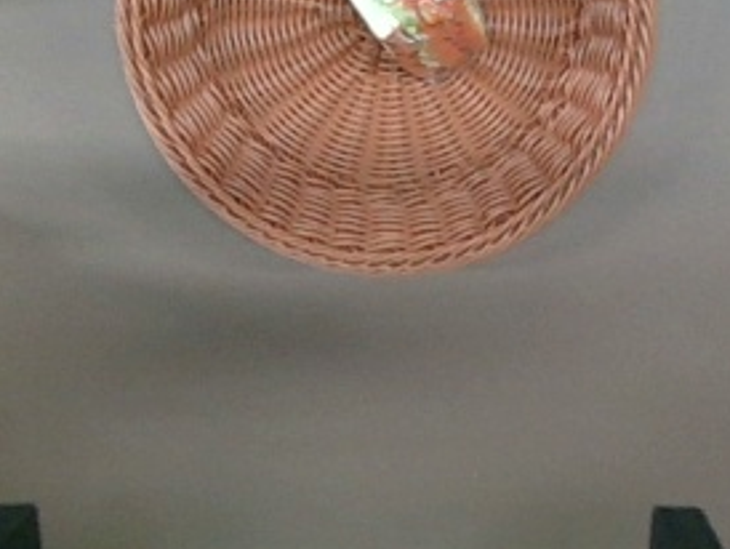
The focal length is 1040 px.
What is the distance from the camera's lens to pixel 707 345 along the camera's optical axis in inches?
26.40

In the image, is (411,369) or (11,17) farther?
(411,369)

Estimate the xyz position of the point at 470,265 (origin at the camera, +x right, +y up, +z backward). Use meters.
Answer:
(0.068, 0.007, -0.659)

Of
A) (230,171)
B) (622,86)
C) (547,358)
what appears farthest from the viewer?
(547,358)

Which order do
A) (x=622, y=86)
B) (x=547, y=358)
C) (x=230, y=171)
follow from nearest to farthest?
(x=622, y=86)
(x=230, y=171)
(x=547, y=358)

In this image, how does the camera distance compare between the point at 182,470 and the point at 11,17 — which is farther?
the point at 182,470

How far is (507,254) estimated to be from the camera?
0.66 m

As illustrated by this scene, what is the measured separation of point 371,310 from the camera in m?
0.67

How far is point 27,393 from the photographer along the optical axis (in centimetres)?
70.0

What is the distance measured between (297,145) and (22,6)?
0.596 ft

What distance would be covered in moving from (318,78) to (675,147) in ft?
0.74

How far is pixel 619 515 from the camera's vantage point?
71.4cm

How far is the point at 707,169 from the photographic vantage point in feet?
2.07

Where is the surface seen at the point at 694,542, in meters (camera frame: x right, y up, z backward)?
(0.043, -0.034, -0.134)

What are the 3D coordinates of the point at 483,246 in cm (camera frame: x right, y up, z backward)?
(6.9, 1.7, -59.4)

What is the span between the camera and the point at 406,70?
60.9cm

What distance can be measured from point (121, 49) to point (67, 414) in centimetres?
26.1

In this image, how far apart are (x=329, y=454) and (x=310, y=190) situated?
0.19 metres

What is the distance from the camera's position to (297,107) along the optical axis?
0.62 meters

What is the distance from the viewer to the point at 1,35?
623 millimetres

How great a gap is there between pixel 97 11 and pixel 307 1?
12.7 centimetres

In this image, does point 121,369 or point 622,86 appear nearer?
point 622,86

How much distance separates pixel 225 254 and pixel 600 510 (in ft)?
1.01
